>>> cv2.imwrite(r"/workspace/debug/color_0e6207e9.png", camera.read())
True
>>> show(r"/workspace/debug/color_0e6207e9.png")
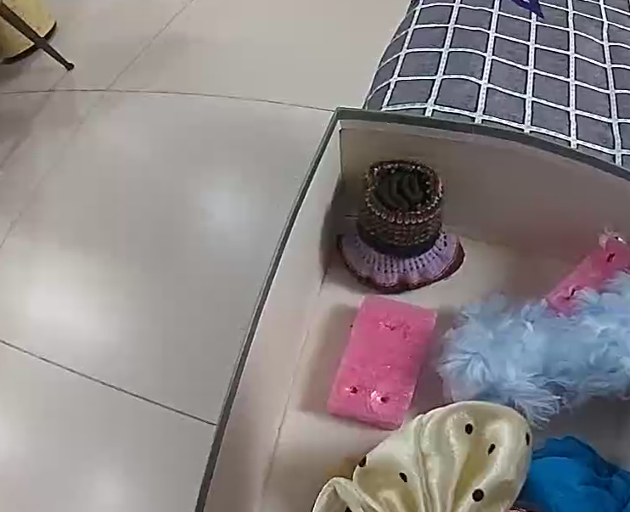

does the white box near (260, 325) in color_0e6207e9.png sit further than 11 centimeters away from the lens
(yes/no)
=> Yes
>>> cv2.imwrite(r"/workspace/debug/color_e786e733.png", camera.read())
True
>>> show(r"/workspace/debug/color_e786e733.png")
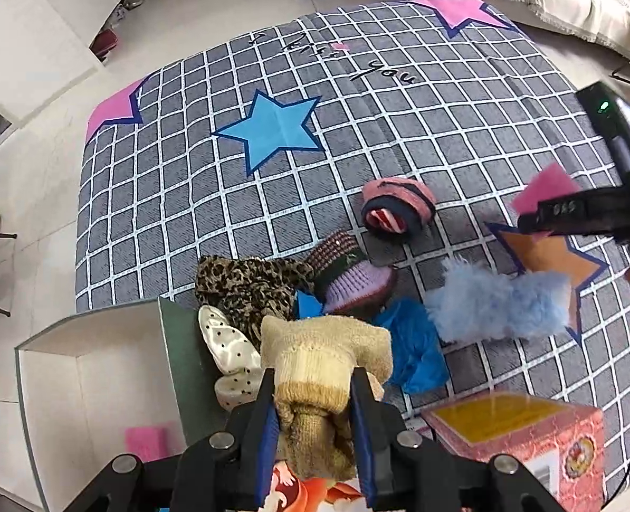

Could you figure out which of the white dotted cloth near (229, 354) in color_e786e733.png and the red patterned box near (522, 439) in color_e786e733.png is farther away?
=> white dotted cloth
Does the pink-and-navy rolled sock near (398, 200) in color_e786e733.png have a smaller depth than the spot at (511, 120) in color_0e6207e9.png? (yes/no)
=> Yes
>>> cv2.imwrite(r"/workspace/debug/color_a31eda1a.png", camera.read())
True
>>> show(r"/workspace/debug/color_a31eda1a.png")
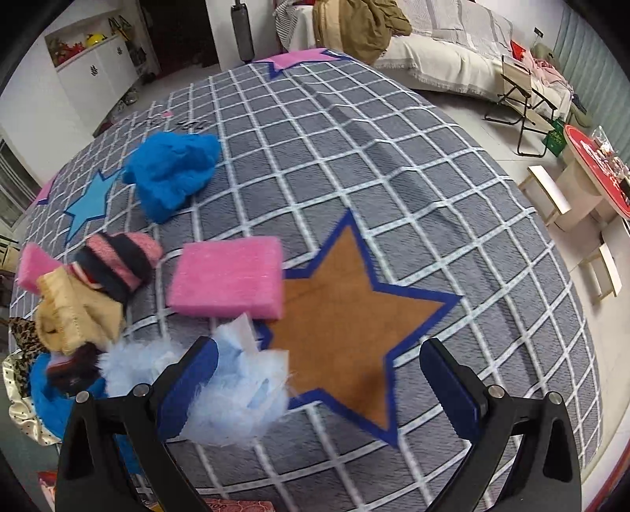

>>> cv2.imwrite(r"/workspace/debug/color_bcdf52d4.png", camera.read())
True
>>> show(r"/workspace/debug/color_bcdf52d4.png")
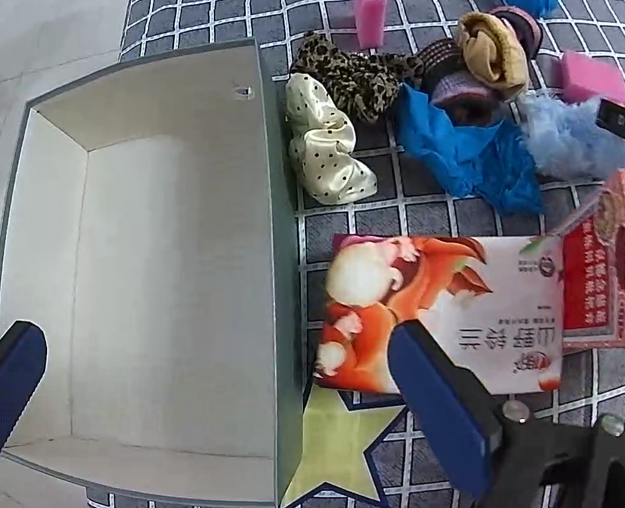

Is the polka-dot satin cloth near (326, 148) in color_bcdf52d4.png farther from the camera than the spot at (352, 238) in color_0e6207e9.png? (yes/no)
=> No
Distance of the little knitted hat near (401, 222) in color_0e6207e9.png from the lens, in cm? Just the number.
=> 26.1
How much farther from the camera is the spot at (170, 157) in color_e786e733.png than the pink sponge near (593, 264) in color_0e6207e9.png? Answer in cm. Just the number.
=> 9.7
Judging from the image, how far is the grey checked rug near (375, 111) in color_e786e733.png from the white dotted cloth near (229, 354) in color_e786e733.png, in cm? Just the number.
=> 29.7
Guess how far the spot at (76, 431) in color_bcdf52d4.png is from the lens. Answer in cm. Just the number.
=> 28.7
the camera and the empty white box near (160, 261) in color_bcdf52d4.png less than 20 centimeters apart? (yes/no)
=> No
